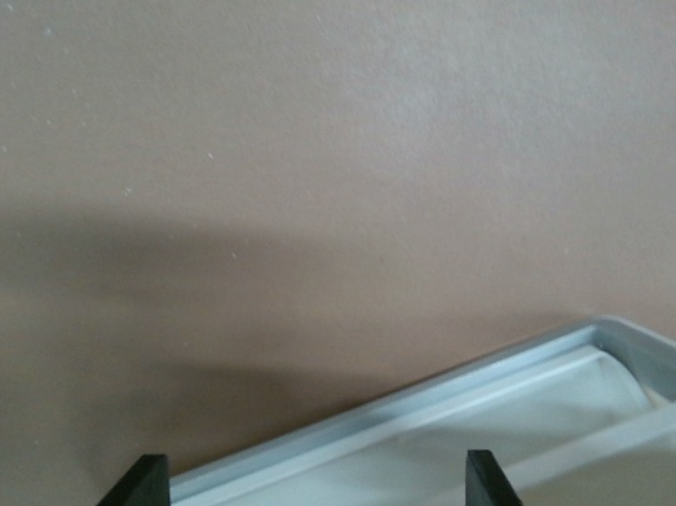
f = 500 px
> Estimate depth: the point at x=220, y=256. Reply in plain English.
The distance from the camera to the point at x=220, y=256 is 0.231 m.
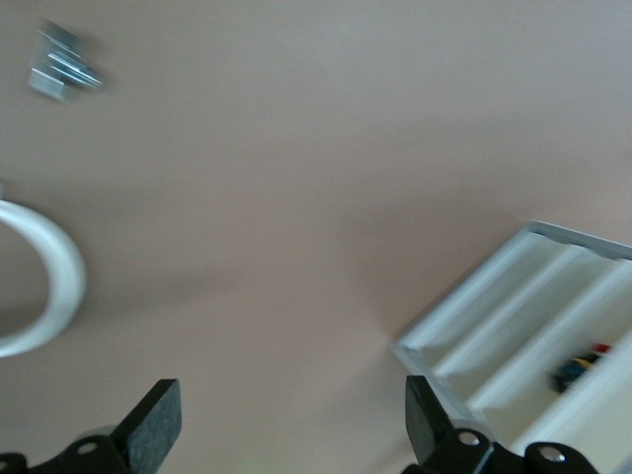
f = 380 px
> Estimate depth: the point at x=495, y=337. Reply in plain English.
The distance from the camera to the point at x=495, y=337 is 0.483 m.
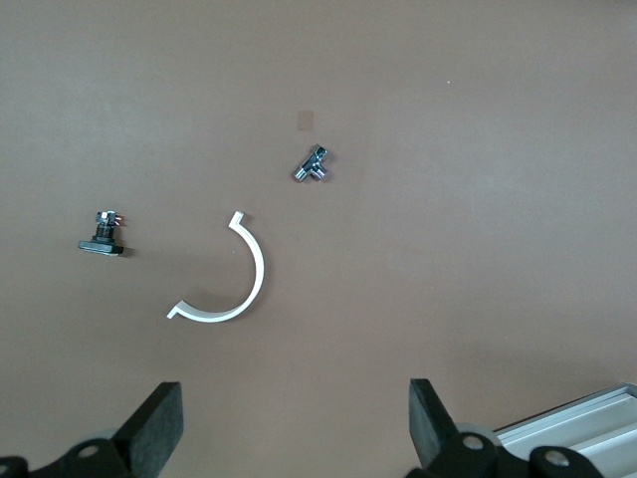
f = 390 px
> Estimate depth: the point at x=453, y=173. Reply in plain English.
The distance from the camera to the point at x=453, y=173 is 0.567 m.
